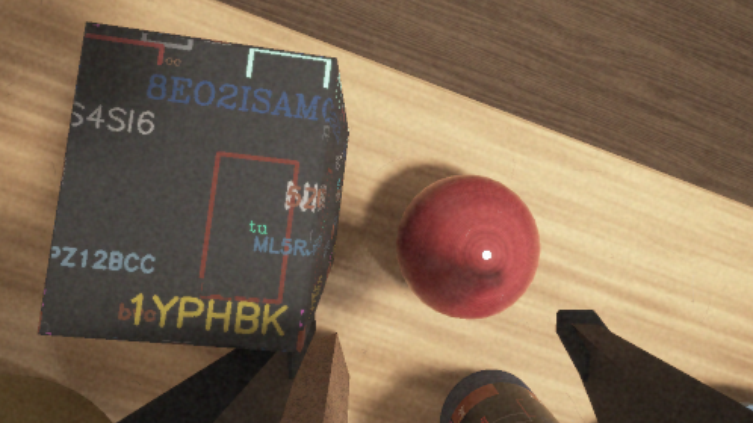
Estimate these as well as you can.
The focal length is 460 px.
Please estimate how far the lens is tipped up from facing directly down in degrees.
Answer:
3°
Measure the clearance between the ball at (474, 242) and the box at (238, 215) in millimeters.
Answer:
24 mm
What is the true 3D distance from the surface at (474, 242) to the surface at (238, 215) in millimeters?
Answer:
88 mm
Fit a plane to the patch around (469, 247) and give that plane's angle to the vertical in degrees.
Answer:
78°
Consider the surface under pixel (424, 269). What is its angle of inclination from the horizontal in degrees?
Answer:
49°
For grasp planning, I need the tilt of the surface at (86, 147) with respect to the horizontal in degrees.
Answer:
0°
